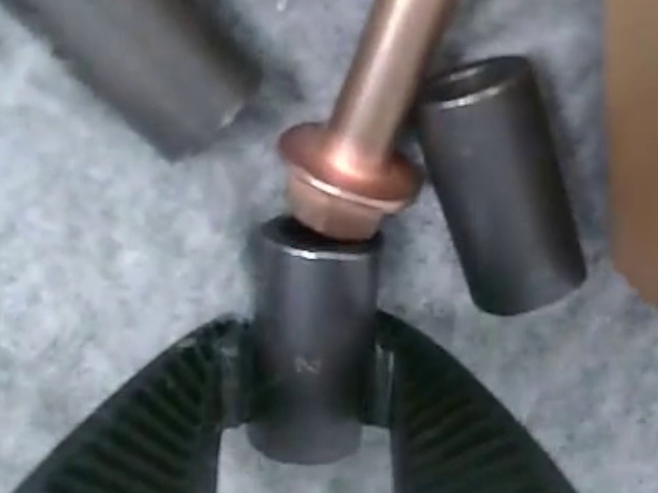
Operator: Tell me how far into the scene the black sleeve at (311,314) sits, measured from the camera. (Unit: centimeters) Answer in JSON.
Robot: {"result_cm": 10.5}
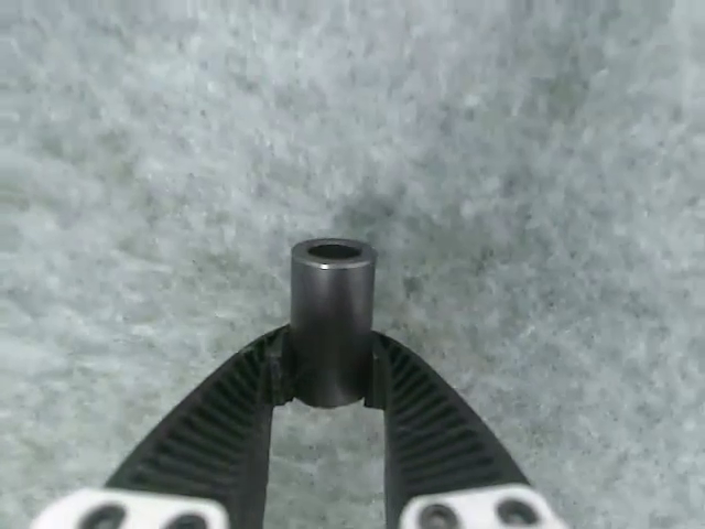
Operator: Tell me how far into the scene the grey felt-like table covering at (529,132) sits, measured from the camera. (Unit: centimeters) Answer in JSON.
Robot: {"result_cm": 13.4}
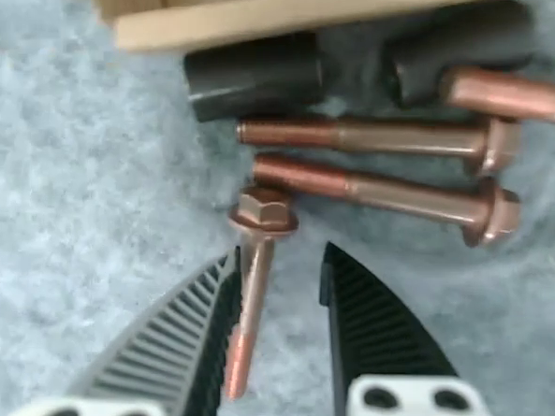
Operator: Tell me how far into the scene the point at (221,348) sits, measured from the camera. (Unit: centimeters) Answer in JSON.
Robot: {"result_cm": 10.2}
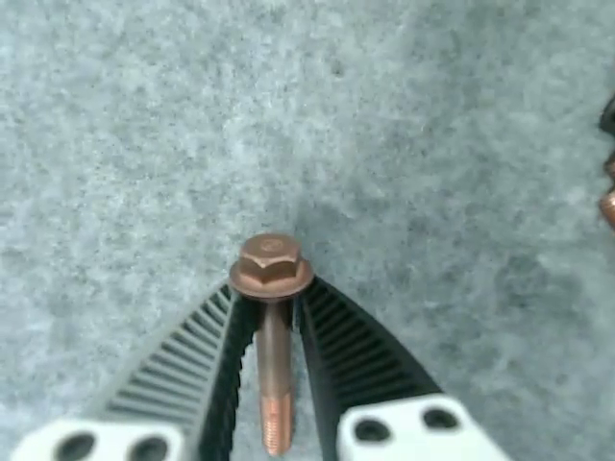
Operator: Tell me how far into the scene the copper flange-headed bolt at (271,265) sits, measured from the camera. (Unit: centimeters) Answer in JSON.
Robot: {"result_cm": 11.1}
